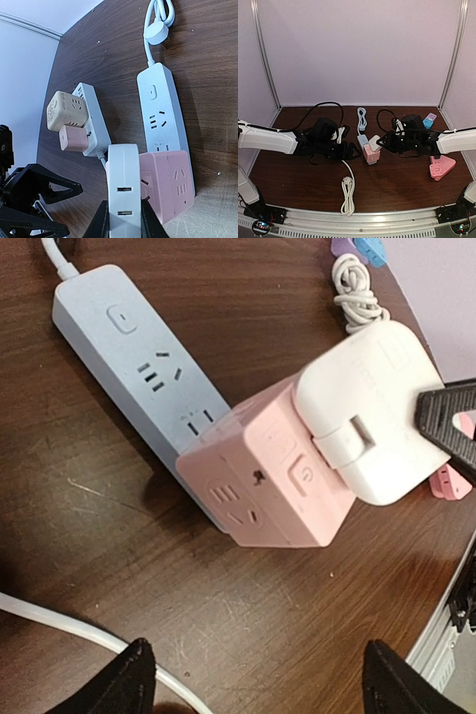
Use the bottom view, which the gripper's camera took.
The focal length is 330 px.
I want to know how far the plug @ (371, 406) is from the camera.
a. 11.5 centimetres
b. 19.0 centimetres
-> a
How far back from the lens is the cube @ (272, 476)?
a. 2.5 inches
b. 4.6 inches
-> b
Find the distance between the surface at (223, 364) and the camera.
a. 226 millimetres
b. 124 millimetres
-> a
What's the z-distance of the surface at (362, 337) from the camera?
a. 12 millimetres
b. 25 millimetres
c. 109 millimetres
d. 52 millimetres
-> c
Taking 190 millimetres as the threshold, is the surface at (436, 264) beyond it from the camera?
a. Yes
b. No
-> a
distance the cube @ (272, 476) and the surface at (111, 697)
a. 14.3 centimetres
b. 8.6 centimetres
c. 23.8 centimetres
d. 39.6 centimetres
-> b
